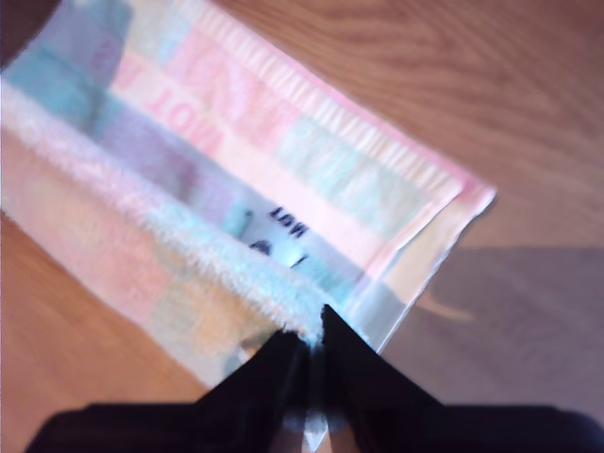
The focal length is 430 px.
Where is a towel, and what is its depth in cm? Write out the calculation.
Pixel: (190, 189)
Edges: (11, 62), (401, 320)
Size in pixels = sqrt((401 - 11)^2 + (320 - 62)^2) = 468 px
True size: about 24.6 cm
Distance = focal length * true size / size in pixels = 430 * 24.6 / 468 = 22.6 cm
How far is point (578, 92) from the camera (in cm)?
19.9
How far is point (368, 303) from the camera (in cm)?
19.3
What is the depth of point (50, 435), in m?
0.053
